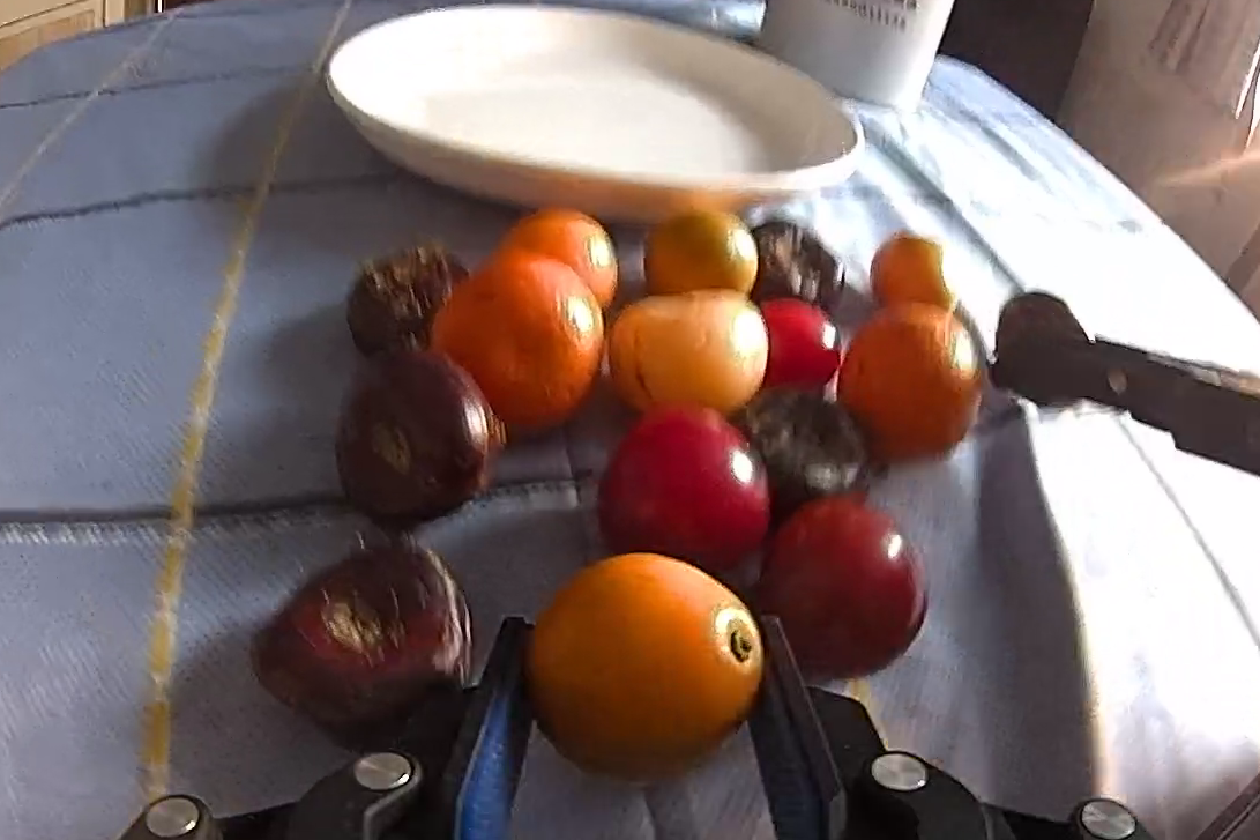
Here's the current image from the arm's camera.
In the real scene, the wrinkled dark red fruit located at 366,640 and the orange fruit located at 641,662 are separated by 5.8 centimetres, point to point.
To grasp the orange fruit located at 641,662, the gripper must open about 3.6 centimetres.
From the viewpoint of this photo, the wrinkled dark red fruit located at 366,640 is 12.3 centimetres away.
